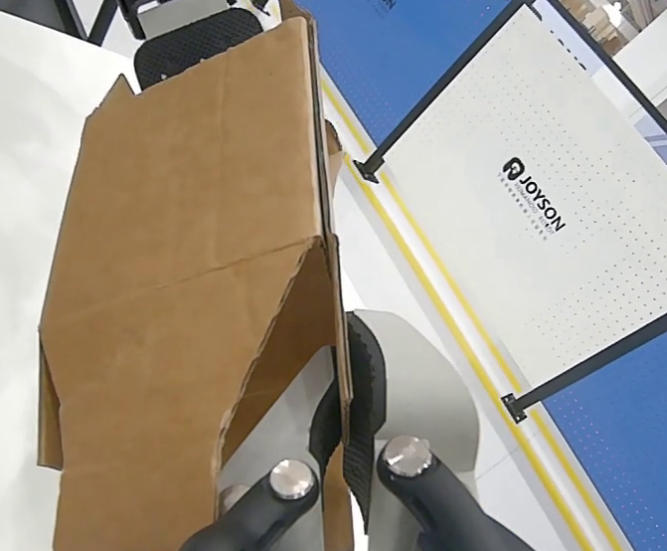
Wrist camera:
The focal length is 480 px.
Input: Quick one: depth of the point at (315,234)?
A) 10.4 cm
B) 2.0 cm
C) 6.1 cm
D) 3.5 cm
Output: A
Input: What's the depth of the point at (208,262) in this frame?
A) 22.6 cm
B) 5.3 cm
C) 10.9 cm
D) 2.6 cm
Output: C
Input: From the camera's point of view, which is nearer: the point at (276,472) or the carton at (188,246)?
A) the point at (276,472)
B) the carton at (188,246)
Output: A
Input: distance camera the point at (395,301)
A) 230.3 cm
B) 105.4 cm
C) 503.3 cm
D) 1099.8 cm
Output: A
Input: What is the direct line distance between the point at (208,262) and the carton at (188,246)?
Output: 0.8 cm
Input: What's the depth to the point at (598,548)?
A) 275.2 cm
B) 105.5 cm
C) 170.4 cm
Output: C
Input: How far back from the lens is the point at (275,375)?
A) 11.8 cm
B) 19.8 cm
Output: A
Input: How far does the point at (203,376) lie from the point of view of this shot?
A) 4.5 cm
B) 1.0 cm
C) 9.6 cm
D) 2.1 cm
Output: C
